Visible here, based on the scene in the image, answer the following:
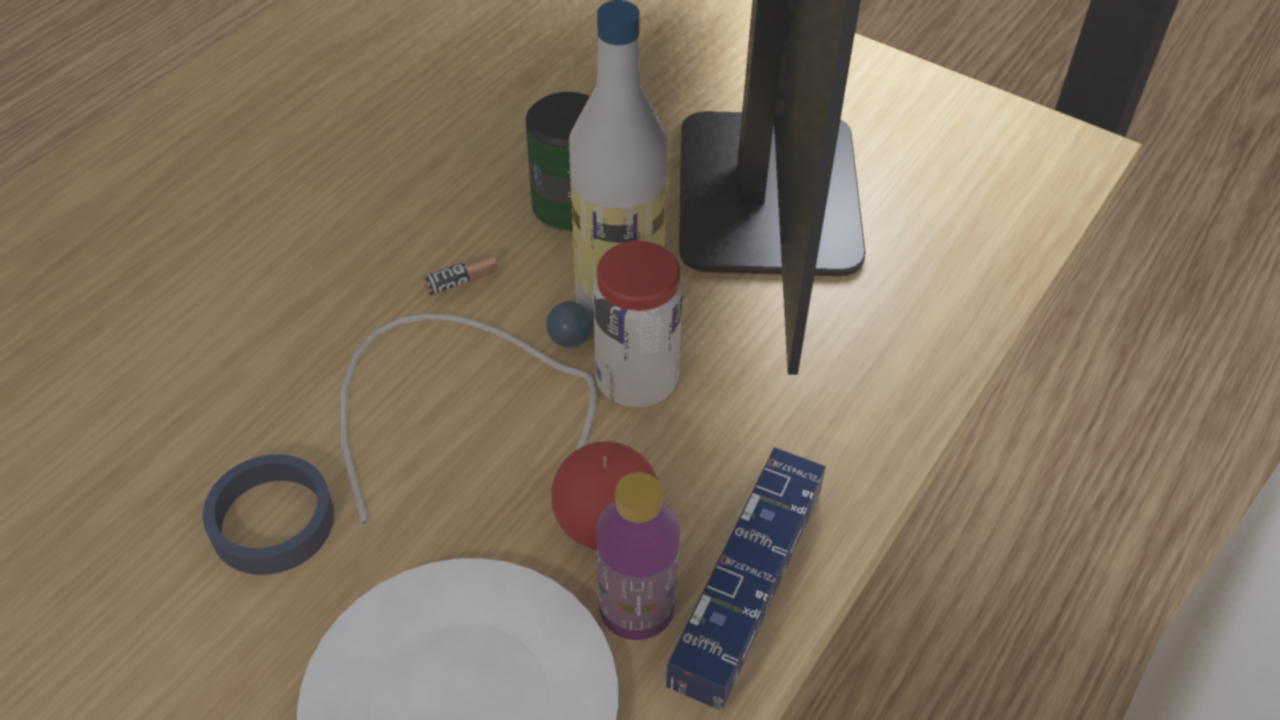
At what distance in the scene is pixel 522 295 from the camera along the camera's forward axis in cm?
112.1

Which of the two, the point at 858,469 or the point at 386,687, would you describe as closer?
the point at 386,687

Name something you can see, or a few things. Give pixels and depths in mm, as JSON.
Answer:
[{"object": "battery", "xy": [460, 273], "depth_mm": 1115}]

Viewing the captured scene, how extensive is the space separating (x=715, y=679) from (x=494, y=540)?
210 millimetres

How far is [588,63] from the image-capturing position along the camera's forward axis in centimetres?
133.8

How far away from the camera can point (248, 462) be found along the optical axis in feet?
3.190

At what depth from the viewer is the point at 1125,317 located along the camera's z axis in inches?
84.28

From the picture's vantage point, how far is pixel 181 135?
4.119ft

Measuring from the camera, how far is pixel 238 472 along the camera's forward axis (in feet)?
3.170

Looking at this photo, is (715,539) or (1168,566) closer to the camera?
(715,539)

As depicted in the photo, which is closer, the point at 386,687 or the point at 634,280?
the point at 386,687

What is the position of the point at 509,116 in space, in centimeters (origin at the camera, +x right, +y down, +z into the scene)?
(-13.2, -24.7, 128.0)

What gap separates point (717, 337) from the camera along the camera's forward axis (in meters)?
1.091

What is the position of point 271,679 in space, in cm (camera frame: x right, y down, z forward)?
(-25.7, 22.3, 88.3)

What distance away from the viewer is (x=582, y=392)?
3.447ft

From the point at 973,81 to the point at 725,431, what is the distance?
539 millimetres

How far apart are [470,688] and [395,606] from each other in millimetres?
83

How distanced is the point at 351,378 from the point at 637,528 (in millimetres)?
350
